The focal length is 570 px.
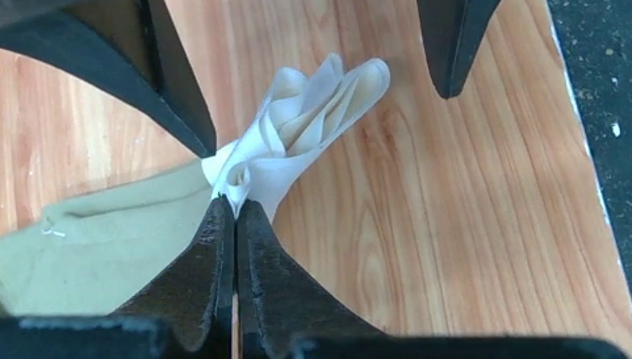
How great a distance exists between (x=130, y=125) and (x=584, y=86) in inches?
7.39

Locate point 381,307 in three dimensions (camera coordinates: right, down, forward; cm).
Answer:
(2.2, 4.4, 20.5)

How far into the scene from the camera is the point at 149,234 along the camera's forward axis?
0.830 ft

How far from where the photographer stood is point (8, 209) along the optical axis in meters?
0.301

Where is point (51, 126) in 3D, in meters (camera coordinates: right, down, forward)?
(-0.142, -0.028, 0.288)

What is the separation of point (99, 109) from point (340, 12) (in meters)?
0.133

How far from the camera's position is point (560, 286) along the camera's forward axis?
0.181 m

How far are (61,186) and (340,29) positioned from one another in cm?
16.8

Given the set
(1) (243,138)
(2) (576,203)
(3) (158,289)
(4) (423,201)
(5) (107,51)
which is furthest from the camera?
(4) (423,201)

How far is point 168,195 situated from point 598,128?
16.8cm

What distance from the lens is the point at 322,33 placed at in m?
0.219

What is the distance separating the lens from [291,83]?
0.163 m

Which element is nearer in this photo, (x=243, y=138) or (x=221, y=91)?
(x=243, y=138)

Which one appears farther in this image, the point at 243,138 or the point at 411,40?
the point at 411,40

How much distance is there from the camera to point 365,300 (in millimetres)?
208

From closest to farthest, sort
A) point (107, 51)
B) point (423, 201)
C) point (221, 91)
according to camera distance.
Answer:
point (107, 51)
point (423, 201)
point (221, 91)

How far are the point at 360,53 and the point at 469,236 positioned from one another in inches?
2.96

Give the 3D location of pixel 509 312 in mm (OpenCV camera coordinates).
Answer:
(59, 41, 187)

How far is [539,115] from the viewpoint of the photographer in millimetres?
185

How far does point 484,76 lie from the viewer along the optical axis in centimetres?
19.3

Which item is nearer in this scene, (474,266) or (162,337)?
(162,337)

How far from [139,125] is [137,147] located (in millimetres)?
11

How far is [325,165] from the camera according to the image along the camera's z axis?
0.217 meters
